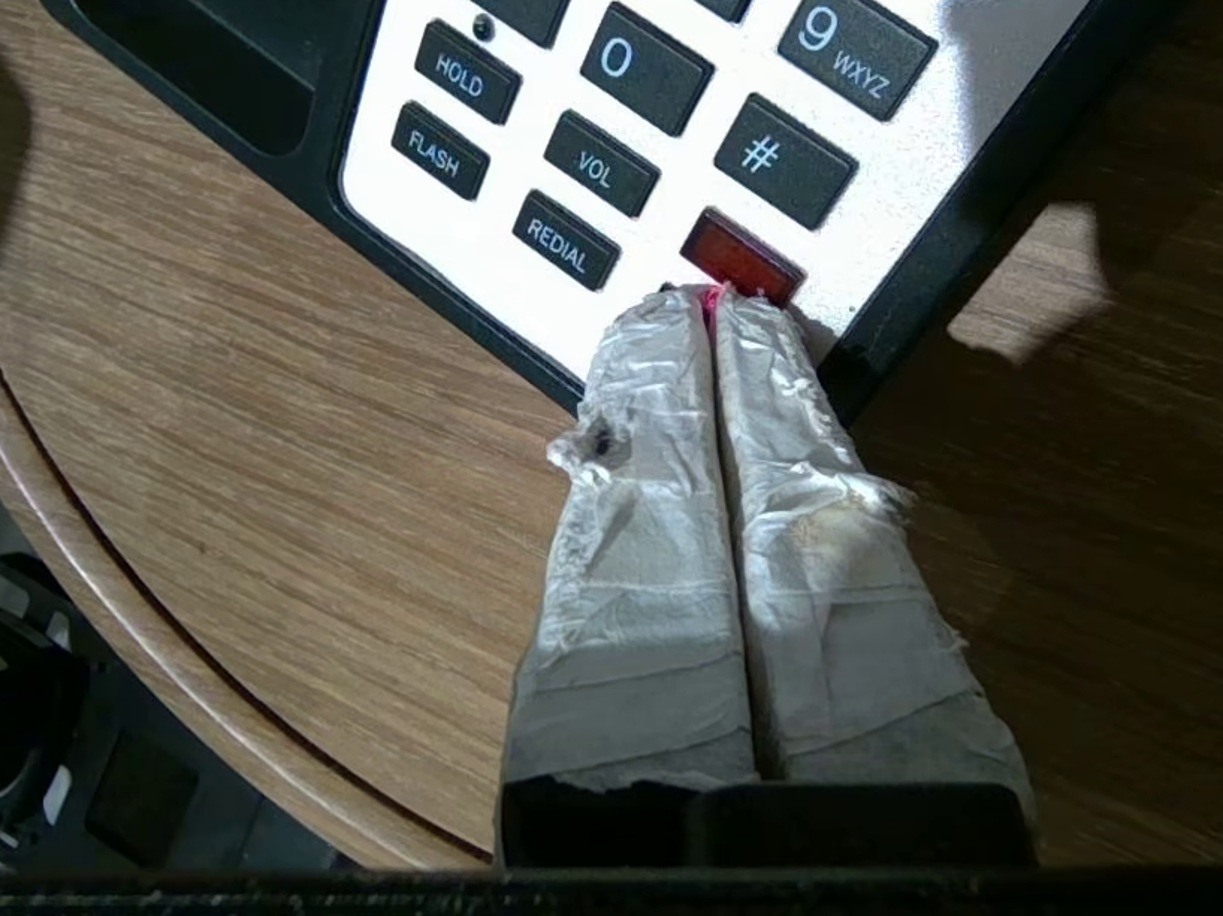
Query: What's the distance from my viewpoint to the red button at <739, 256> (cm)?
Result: Around 11.6 centimetres
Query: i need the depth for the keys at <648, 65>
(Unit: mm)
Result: Around 111 millimetres
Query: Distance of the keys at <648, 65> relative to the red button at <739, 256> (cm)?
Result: Around 2.5 centimetres
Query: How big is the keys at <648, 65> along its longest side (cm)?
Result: Around 1.4 centimetres
